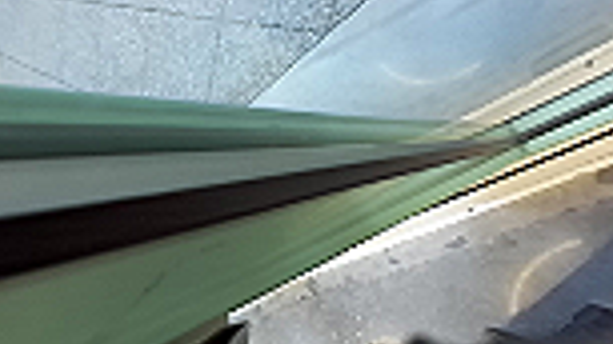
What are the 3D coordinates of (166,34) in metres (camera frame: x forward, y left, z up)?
(1.274, 0.491, 0.487)

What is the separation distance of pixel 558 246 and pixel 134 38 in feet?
4.934

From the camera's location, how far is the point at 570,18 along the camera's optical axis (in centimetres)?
77.3

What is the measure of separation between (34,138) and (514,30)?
3.207 feet

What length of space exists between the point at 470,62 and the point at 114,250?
952 mm

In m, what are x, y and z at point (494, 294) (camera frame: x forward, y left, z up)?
(0.936, -0.493, -0.321)

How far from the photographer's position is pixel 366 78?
3.301 ft

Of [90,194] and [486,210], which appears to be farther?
[486,210]

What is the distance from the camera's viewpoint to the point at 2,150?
0.154 metres

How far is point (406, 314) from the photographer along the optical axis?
1101 millimetres

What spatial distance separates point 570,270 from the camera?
82.4 cm

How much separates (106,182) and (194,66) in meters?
1.202

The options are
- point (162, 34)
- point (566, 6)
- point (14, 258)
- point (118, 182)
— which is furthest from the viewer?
point (162, 34)

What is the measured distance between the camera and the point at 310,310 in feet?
4.372

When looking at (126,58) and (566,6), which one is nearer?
(566,6)

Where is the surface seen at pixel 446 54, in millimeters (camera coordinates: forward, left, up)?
(903, -356, 300)

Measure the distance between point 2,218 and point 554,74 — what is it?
978 millimetres

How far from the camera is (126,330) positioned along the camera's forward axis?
181mm

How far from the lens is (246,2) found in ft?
3.543

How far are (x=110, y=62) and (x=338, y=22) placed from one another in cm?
99.2

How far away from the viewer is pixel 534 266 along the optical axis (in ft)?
2.845

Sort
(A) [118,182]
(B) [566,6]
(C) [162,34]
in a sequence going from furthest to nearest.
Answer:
(C) [162,34] → (B) [566,6] → (A) [118,182]
